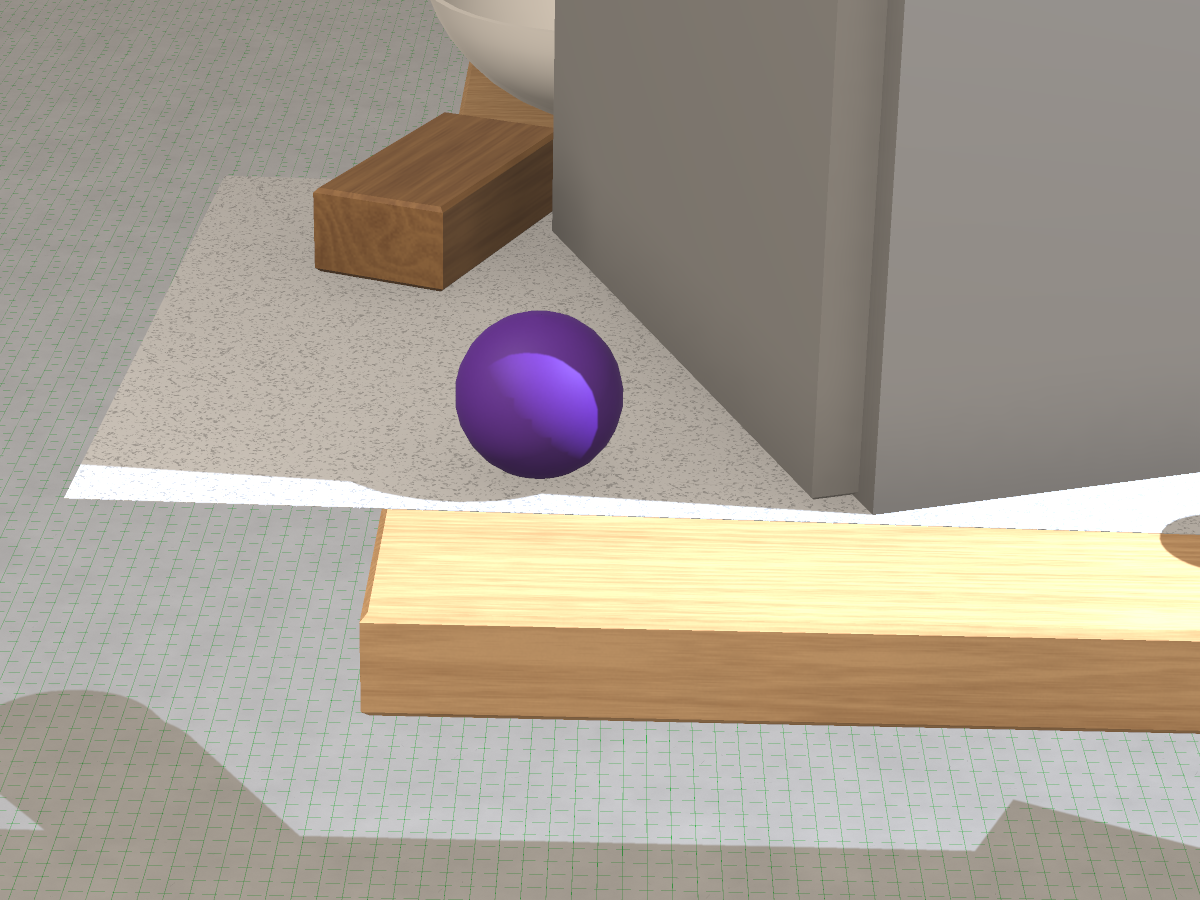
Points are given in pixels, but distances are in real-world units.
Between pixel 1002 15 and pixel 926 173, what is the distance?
0.148ft

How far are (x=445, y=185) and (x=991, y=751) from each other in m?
1.467

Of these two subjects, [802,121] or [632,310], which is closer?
[802,121]

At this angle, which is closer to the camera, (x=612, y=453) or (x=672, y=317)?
(x=612, y=453)

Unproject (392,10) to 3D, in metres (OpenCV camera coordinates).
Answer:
(-0.320, -0.678, 4.414)

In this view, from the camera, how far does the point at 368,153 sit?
3752mm

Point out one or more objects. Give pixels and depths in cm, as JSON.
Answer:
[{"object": "block", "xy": [435, 201], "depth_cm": 93.3}]

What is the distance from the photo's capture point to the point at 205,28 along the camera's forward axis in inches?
169.24

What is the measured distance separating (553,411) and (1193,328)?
0.181m

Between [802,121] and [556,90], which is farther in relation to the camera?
[556,90]

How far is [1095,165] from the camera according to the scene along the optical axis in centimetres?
76.6

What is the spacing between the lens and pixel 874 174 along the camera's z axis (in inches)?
29.75

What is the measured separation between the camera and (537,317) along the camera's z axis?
2.587ft

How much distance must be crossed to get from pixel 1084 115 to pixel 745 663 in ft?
0.566

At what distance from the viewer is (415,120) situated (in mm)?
3890

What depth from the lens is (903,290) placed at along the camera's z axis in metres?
0.761

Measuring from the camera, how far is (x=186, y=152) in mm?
3742

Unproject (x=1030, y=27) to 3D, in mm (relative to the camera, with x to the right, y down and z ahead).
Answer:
(112, -110, 743)
